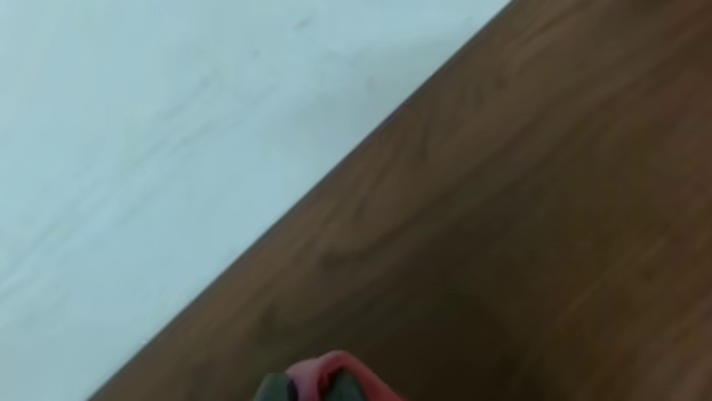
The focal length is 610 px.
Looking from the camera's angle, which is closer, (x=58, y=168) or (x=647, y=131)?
(x=58, y=168)

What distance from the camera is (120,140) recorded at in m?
0.404

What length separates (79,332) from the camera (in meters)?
0.472

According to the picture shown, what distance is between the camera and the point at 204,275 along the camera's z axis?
51.4 cm

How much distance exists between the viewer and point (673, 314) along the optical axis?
36.1cm

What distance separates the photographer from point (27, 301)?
1.401ft

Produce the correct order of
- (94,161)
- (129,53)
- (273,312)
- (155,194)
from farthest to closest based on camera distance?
(273,312) > (155,194) > (94,161) > (129,53)

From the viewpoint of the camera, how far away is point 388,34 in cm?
48.5

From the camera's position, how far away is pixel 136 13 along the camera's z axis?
36.6 centimetres

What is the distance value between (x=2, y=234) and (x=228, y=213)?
0.168m

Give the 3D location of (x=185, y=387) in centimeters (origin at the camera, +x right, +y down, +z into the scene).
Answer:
(-14.2, 15.5, 49.3)

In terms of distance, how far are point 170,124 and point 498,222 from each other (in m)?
0.242

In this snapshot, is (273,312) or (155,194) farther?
(273,312)

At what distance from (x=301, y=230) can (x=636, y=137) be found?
0.264 meters

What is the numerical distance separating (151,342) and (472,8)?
401 millimetres

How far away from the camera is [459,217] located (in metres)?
0.454

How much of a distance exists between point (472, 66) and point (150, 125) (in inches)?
10.62

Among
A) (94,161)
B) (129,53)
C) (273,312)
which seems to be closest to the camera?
(129,53)

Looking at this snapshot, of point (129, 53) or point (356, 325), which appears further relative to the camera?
point (356, 325)

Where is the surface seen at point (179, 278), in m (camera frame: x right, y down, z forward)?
(-0.149, 0.066, 0.500)

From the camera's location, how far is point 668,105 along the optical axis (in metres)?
0.423

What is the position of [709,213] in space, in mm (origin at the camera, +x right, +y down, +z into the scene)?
(211, 8, 378)

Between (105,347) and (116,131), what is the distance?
20.5cm
